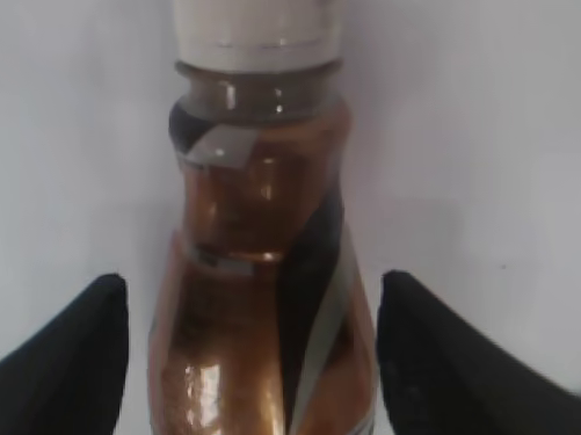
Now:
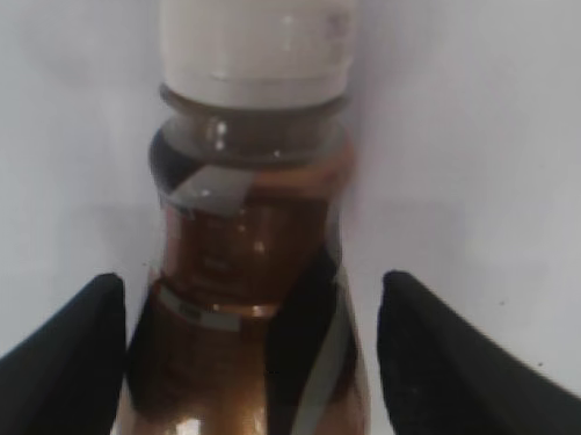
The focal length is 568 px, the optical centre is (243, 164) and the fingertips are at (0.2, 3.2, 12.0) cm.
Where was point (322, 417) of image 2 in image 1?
[327, 360]
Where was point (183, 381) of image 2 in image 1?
[204, 323]
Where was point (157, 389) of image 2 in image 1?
[181, 332]
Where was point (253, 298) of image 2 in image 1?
[263, 246]
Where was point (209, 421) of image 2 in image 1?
[228, 360]
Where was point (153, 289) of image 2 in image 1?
[177, 244]
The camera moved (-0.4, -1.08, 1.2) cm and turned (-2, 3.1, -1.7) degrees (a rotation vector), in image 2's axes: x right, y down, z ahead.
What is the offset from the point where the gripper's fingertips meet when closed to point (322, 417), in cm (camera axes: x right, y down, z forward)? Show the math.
Same point in image 1: (327, 360)
Lens distortion: small
Corrected for the turn = (327, 360) rotated by (2, -3.1, 1.7) degrees = (290, 339)
Shift in y = 339 − 417 = -78 px
Pixels from centre = 339 − 164 = 175 px
Depth = (focal length × move down − pixels from centre × move ahead) ÷ shift = (568 × (-1.08) − 175 × 1.2) ÷ (-78) = (-613.44 − 210) ÷ (-78) = -823.44 ÷ (-78) = 10.6 cm
Right of the camera = (x − centre x) × depth ÷ focal length = (322 − 243) × 10.6 ÷ 568 = 1.5 cm
Down from the camera = (y − centre y) × depth ÷ focal length = (417 − 164) × 10.6 ÷ 568 = 4.7 cm
Offset = (right, down, depth) − fingertips = (1.5, 4.7, 10.6) − (0.2, 3.2, 12.0) = (1.3, 1.5, -1.4) cm
Would the fingertips close on that exact spot? yes
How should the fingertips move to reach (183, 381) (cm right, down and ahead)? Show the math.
Same point in image 1: (204, 323)
Lens distortion: small
Corrected for the turn = (204, 323) rotated by (2, -3.1, 1.7) degrees = (169, 301)
Shift in y = 301 − 381 = -80 px
Pixels from centre = 301 − 164 = 137 px
Depth = (focal length × move down − pixels from centre × move ahead) ÷ shift = (568 × (-1.08) − 137 × 1.2) ÷ (-80) = (-613.44 − 164.4) ÷ (-80) = -777.84 ÷ (-80) = 9.7 cm
Right of the camera = (x − centre x) × depth ÷ focal length = (183 − 243) × 9.7 ÷ 568 = -1.0 cm
Down from the camera = (y − centre y) × depth ÷ focal length = (381 − 164) × 9.7 ÷ 568 = 3.7 cm
Offset = (right, down, depth) − fingertips = (-1.0, 3.7, 9.7) − (0.2, 3.2, 12.0) = (-1.2, 0.5, -2.3) cm
Would the fingertips close on that exact spot? yes
